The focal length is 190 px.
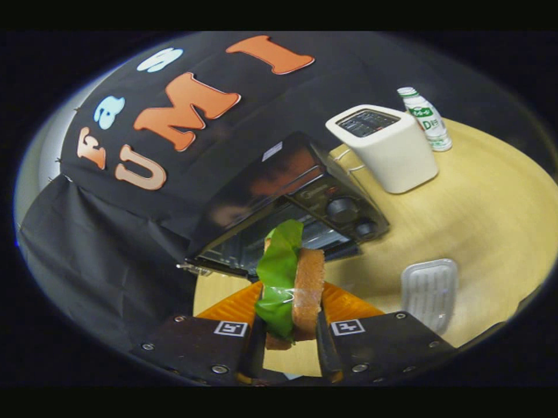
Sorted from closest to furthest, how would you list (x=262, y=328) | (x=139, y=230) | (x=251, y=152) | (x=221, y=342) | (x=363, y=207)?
(x=221, y=342), (x=262, y=328), (x=363, y=207), (x=251, y=152), (x=139, y=230)

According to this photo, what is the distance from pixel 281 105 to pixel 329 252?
51.6 centimetres

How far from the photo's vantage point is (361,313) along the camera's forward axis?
7.7cm

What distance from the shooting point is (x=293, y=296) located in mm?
91

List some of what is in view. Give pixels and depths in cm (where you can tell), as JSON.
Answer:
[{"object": "round wooden table", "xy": [495, 220]}, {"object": "black toaster oven", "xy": [285, 204]}, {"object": "white pop-up toaster", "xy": [387, 147], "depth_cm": 21.9}, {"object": "ribbed grey tray", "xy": [429, 290], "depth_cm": 16.8}]

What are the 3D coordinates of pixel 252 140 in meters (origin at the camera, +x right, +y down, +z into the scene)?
(-0.094, -0.275, 0.620)

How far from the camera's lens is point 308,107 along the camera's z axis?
522 millimetres

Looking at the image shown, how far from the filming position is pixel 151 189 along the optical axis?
30.50 inches

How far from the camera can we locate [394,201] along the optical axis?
289 millimetres

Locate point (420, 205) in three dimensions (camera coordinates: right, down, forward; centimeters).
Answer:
(22.8, -0.9, 24.7)

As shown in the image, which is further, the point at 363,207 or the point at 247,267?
the point at 247,267

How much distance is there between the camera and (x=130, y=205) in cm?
84.9

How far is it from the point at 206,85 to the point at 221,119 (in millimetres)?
159

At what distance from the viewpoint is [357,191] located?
20.1 centimetres

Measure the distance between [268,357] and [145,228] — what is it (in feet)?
3.653

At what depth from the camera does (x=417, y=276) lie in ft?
0.626

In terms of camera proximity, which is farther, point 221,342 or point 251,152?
point 251,152

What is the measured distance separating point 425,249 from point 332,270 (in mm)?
164
